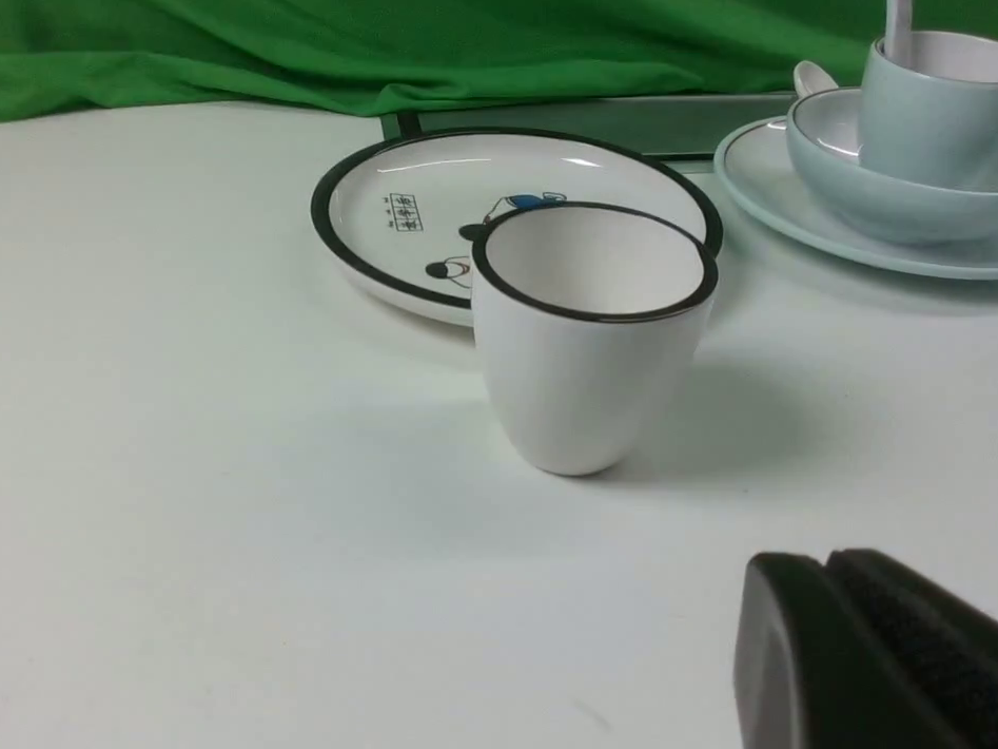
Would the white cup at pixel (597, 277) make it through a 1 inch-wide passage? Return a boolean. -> False
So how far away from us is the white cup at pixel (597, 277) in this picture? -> ~0.333 metres
